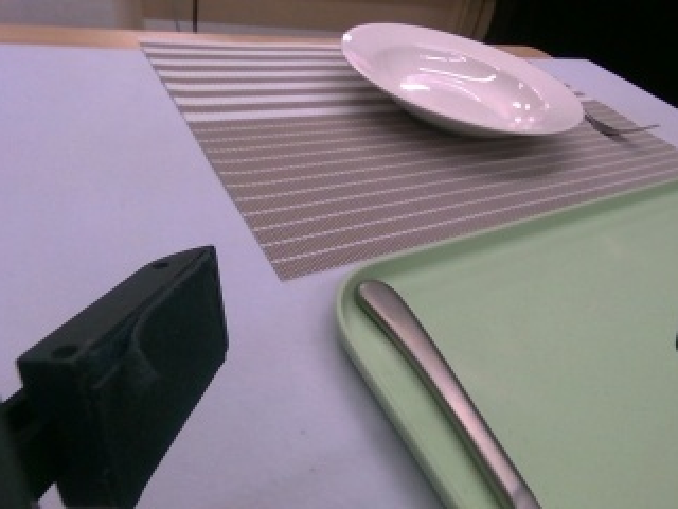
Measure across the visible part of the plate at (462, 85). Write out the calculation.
Physical size ≈ 19.9 cm
Edges: (342, 50), (579, 121)
Apparent size = √((579 − 342)² + (121 − 50)²) = 247 px
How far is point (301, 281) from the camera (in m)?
0.217
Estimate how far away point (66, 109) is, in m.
0.277
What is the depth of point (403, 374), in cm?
18.6
